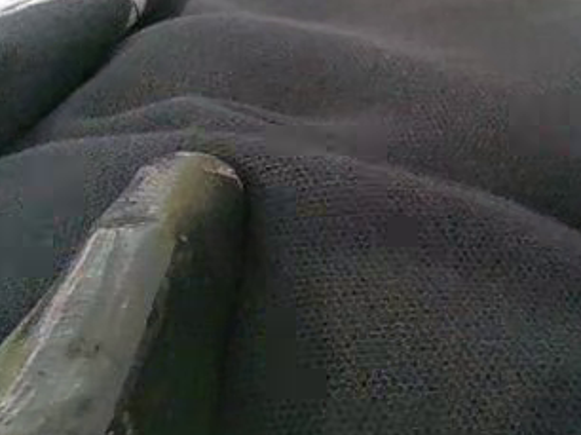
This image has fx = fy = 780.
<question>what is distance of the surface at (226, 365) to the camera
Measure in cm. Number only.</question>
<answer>9.2</answer>
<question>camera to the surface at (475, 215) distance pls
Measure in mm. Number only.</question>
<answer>95</answer>
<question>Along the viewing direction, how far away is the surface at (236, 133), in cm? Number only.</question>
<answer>10.8</answer>
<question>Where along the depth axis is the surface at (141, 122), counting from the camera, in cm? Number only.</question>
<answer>11.5</answer>
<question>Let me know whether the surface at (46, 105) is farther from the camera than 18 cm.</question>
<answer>no</answer>
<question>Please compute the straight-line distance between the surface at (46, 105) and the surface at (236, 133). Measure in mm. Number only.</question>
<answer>39</answer>
